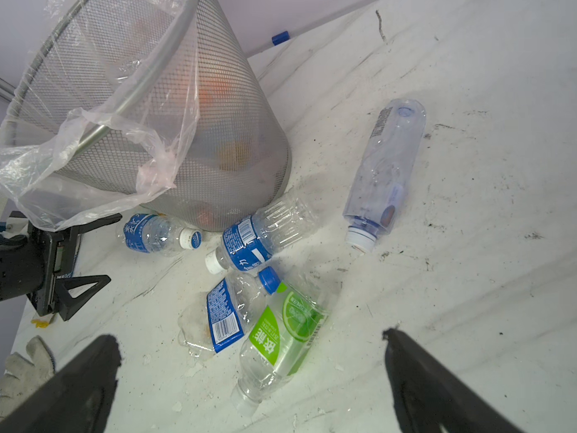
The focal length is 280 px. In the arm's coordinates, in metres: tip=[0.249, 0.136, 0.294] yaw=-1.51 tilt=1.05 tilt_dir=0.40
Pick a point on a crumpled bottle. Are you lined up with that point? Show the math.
Crumpled bottle: pixel (224, 312)
Where the gripper would land if it went straight down: (371, 343)
Gap right in the image ≈ -0.172 m
Gap up in the image ≈ 0.037 m
Image right, in the arm's axes = (cos(yaw), sin(yaw)) = (cos(-1.51), sin(-1.51)) = (0.061, -0.998)
Image up, in the arm's axes = (-sin(yaw), cos(yaw)) = (0.998, 0.061)
Move = gap right × image right + gap up × image up = -0.172 × (0.061, -0.998) + 0.037 × (0.998, 0.061) = (0.026, 0.174) m
New position = tip + move = (0.249, 0.136) + (0.026, 0.174) = (0.275, 0.310) m
Distance to move = √(0.026² + 0.174²) = 0.176 m
Lined up (within 0.02 m)? 0.176 ≥ 0.02, so no
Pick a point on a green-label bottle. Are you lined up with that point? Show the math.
Green-label bottle: pixel (280, 342)
Where the gripper would land if it went straight down: (371, 343)
Gap right in the image ≈ -0.084 m
Gap up in the image ≈ 0.002 m
Image right, in the arm's axes = (cos(yaw), sin(yaw)) = (cos(-1.51), sin(-1.51)) = (0.061, -0.998)
Image up, in the arm's axes = (-sin(yaw), cos(yaw)) = (0.998, 0.061)
Move = gap right × image right + gap up × image up = -0.084 × (0.061, -0.998) + 0.002 × (0.998, 0.061) = (-0.003, 0.084) m
New position = tip + move = (0.249, 0.136) + (-0.003, 0.084) = (0.246, 0.220) m
Distance to move = √((-0.003)² + 0.084²) = 0.084 m
Lined up (within 0.02 m)? 0.084 ≥ 0.02, so no
